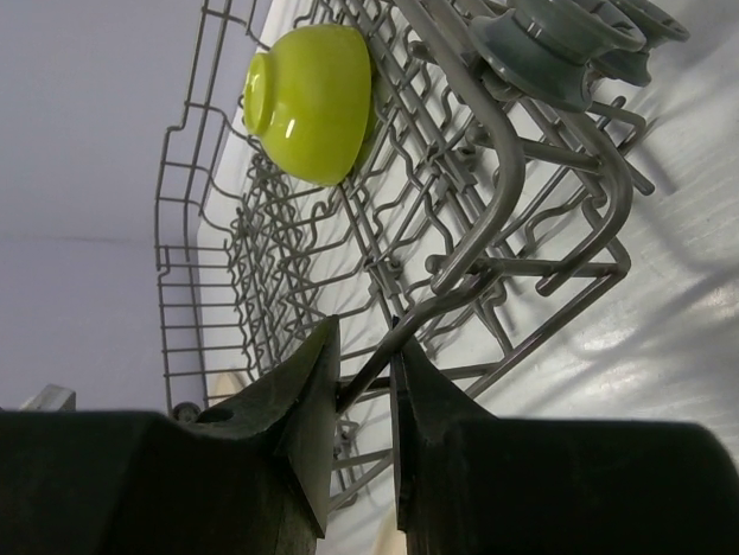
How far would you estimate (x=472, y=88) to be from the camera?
92 millimetres

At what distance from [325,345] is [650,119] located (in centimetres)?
12.4

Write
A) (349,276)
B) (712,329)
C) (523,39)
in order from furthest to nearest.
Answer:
(349,276)
(712,329)
(523,39)

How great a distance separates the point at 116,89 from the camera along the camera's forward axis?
0.572m

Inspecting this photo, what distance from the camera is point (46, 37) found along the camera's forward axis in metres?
0.499

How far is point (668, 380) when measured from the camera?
0.460ft

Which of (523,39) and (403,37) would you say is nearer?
(523,39)

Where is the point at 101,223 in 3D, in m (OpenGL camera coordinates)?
(-0.458, 0.092, -0.805)

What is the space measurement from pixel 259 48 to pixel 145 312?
52.6cm

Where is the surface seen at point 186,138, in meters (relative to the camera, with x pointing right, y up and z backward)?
(-0.260, 0.199, -0.669)

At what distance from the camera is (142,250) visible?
89.9cm

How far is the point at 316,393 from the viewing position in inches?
4.13

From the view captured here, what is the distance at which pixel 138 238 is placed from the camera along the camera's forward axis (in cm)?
86.9

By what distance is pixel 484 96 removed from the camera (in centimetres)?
9.1

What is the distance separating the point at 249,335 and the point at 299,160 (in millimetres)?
307

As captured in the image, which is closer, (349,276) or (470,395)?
(470,395)

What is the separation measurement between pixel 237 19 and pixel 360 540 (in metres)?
0.506

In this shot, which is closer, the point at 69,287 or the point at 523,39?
the point at 523,39

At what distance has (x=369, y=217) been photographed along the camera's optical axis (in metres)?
0.308

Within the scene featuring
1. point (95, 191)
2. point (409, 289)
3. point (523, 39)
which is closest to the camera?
point (523, 39)

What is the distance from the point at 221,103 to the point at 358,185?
0.400m

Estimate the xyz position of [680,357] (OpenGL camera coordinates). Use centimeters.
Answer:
(9.4, -2.4, -13.7)

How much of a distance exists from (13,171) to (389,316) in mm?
654
